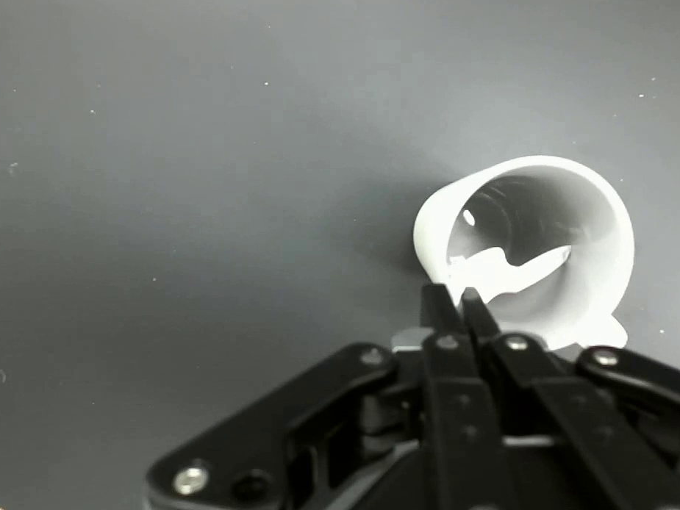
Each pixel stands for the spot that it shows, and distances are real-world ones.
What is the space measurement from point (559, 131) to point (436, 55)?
0.10m

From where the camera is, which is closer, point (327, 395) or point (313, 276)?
point (327, 395)

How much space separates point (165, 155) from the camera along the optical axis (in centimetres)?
34.6

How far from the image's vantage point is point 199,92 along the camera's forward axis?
0.34 m

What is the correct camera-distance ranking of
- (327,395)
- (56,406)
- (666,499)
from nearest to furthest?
(666,499) → (327,395) → (56,406)

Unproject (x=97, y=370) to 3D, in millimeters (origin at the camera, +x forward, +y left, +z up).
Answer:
(363, 161, -77)

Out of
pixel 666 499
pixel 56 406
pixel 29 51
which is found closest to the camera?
pixel 666 499

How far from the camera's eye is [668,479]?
0.244 ft

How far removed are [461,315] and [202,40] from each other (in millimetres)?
270

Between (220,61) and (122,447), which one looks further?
(122,447)

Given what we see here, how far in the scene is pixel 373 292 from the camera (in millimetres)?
360

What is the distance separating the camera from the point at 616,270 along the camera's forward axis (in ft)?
0.76

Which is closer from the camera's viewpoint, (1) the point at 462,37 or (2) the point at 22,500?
(1) the point at 462,37

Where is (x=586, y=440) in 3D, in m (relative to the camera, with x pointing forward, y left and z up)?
(0.086, -0.040, -0.030)

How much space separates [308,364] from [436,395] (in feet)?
0.89

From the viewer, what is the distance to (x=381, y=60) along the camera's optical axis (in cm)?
34.2

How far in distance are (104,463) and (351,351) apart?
1.053ft

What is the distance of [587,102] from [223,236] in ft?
0.83

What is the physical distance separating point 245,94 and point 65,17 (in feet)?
0.38

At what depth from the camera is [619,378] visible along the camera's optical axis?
0.11m

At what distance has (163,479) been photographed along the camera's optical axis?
0.277 ft

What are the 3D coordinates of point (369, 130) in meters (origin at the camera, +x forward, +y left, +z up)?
(0.347, -0.019, 0.080)

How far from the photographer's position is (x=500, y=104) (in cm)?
34.7
